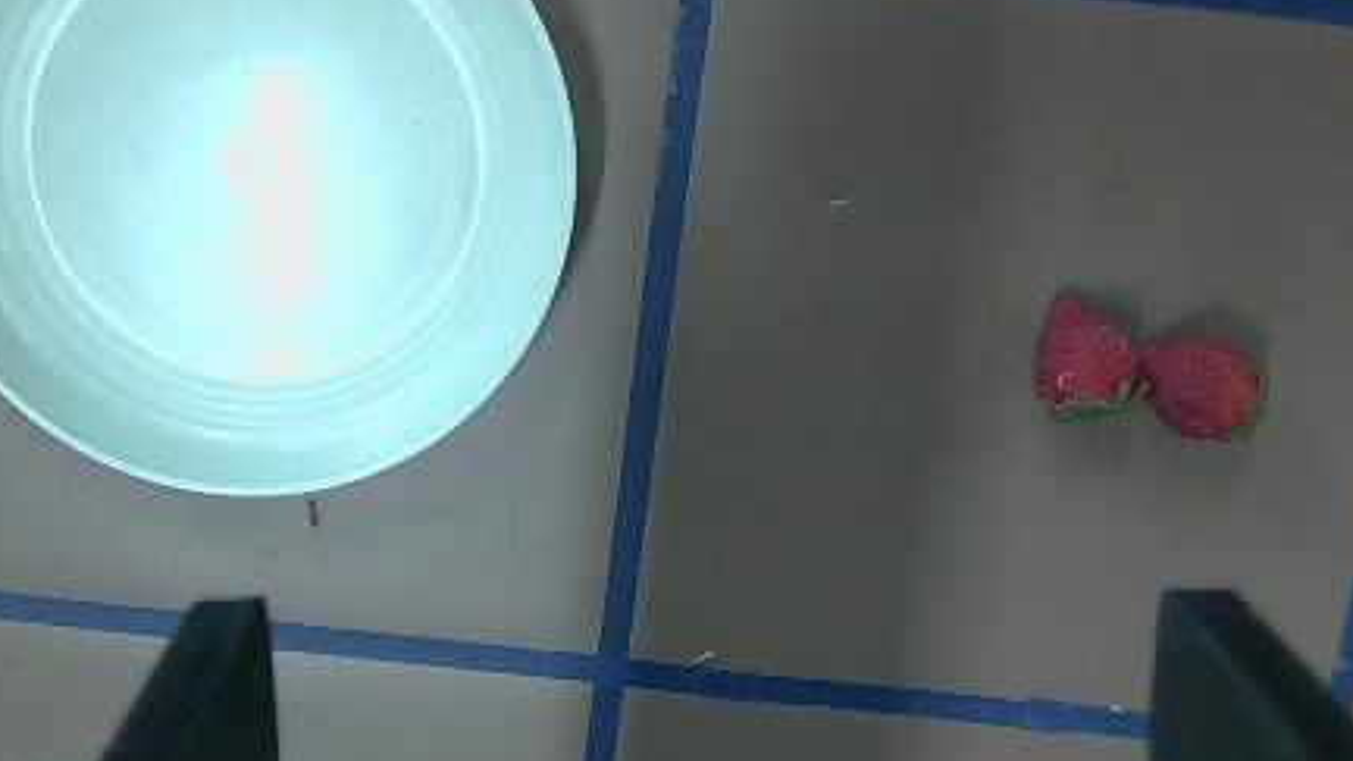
The breadth of the red strawberry near (1085, 377) is about 2.7 centimetres.
